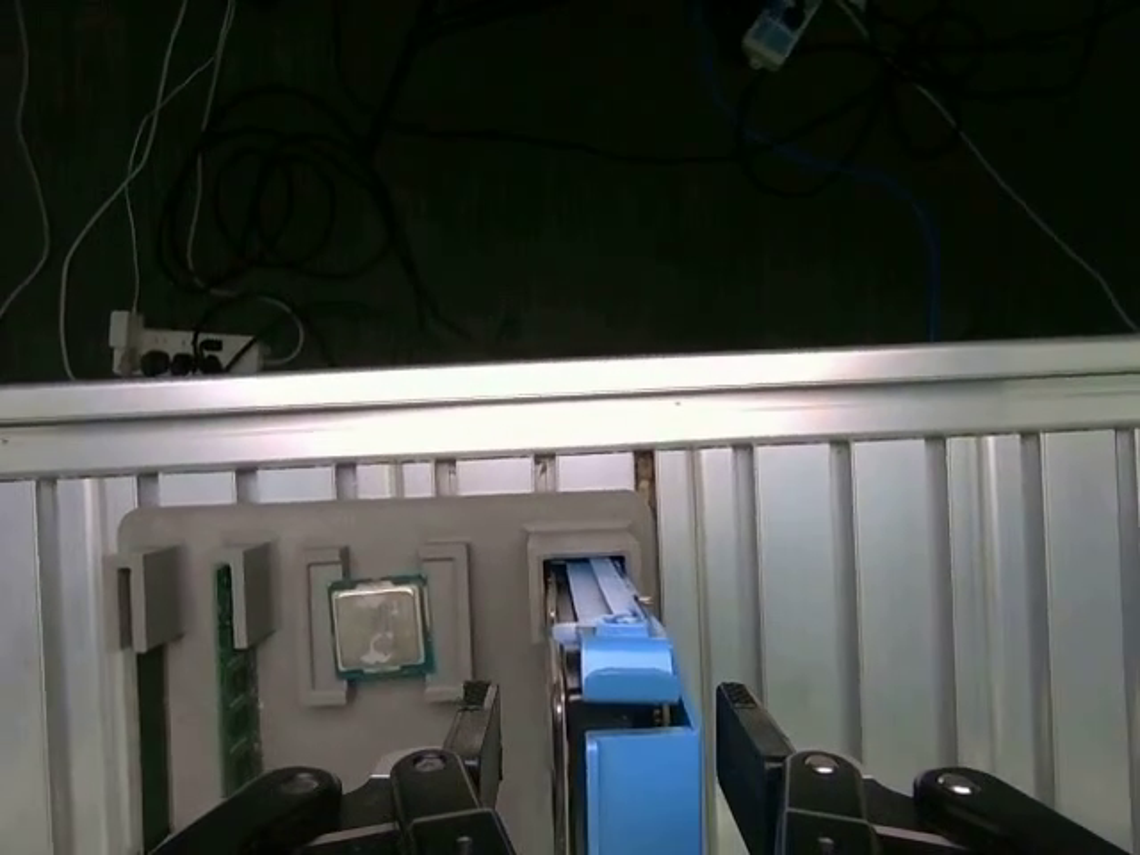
For horizontal centring in the image, the small square chip has to move to the right.
The move from the grey holder block at column 446, row 569 to the small square chip at column 382, row 633 in camera left/right, up/down and forward/back is 23 mm to the left, 23 mm down and 5 mm back.
